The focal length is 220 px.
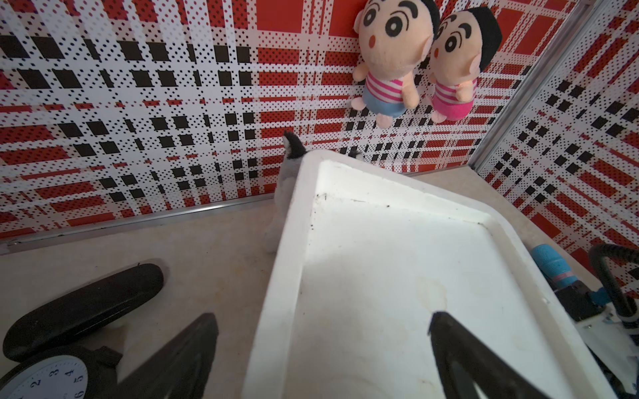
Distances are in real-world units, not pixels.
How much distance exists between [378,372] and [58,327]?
377 mm

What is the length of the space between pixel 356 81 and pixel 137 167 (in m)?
0.421

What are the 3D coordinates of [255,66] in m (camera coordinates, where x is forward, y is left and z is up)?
(0.352, 0.104, 0.192)

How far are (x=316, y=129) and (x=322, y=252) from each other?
14.57 inches

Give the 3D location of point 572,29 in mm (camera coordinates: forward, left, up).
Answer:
(488, -548, 343)

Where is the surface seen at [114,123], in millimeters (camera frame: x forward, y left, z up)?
(332, 308, 102)

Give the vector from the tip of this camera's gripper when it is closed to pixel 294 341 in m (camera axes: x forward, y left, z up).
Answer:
(0.018, 0.014, -0.018)

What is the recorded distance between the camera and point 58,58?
26.5 cm

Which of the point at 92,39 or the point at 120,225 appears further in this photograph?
the point at 120,225

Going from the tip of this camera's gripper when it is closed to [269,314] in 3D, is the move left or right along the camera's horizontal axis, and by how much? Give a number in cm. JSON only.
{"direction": "left", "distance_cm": 2.5}

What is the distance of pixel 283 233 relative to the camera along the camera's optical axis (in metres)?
0.135

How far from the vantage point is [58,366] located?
0.238 m

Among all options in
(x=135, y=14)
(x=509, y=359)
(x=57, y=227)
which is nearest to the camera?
(x=509, y=359)

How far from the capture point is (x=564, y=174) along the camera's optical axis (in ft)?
1.824

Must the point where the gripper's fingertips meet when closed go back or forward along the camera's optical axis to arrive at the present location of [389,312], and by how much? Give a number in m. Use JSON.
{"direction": "forward", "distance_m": 0.047}

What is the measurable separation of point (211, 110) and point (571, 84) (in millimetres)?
784

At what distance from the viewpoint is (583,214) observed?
54.0 cm

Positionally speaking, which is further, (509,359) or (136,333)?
(136,333)

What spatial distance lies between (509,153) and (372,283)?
0.745 meters

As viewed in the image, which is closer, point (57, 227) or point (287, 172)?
point (287, 172)

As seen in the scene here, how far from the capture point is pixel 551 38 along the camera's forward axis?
0.510m

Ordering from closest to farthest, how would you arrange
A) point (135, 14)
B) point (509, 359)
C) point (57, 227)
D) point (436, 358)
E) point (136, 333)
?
point (436, 358), point (509, 359), point (135, 14), point (136, 333), point (57, 227)

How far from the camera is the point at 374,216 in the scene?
0.186 meters

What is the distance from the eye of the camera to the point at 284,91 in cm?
39.7

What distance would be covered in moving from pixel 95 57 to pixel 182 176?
0.199m

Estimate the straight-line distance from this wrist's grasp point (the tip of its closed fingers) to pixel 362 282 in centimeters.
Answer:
5.8

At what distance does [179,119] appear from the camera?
1.189ft
